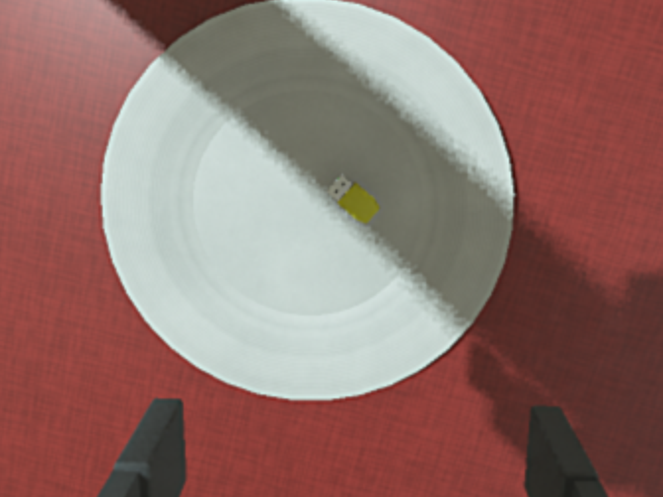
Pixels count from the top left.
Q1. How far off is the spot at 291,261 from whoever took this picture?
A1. 39.4 cm

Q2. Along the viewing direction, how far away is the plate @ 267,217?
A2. 38.7 cm

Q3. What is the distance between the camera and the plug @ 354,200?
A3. 37.1 cm

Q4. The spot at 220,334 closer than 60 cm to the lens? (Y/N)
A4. Y

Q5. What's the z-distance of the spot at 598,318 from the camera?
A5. 39.8 cm

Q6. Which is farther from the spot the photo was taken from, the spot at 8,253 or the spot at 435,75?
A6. the spot at 8,253

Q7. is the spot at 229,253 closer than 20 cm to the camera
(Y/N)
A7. N

